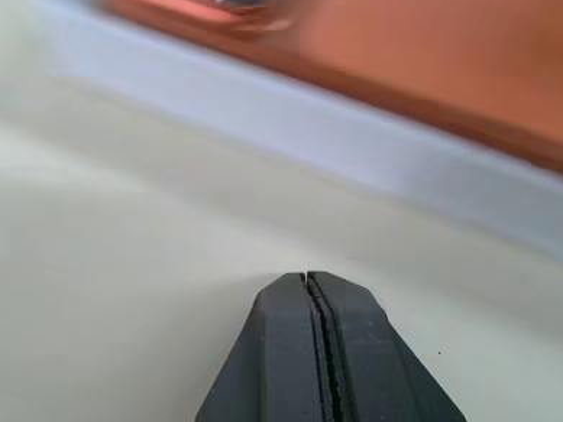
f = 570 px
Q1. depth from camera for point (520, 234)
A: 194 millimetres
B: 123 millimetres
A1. B

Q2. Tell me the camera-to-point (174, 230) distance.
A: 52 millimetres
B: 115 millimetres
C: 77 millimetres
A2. B

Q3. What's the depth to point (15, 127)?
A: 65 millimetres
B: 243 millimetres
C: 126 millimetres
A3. C

